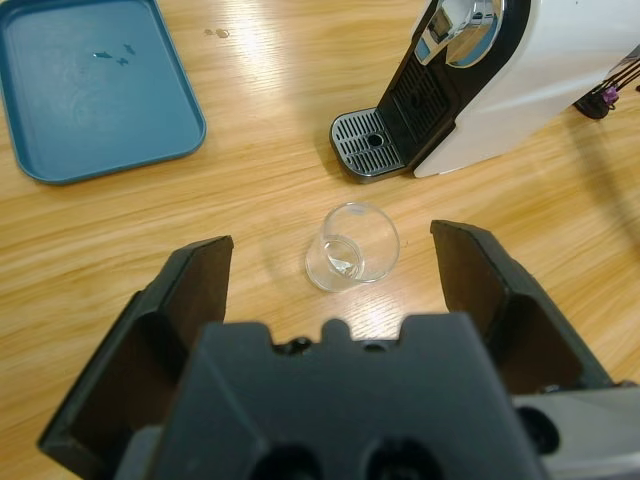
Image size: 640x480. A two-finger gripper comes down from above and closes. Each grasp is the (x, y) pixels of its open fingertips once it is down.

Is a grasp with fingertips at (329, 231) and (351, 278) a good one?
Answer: No

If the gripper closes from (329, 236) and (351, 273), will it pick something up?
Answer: No

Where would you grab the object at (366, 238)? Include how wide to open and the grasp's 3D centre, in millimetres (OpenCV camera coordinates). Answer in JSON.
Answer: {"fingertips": [[322, 211], [384, 283]], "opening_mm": 90, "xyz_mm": [25, -11, 280]}

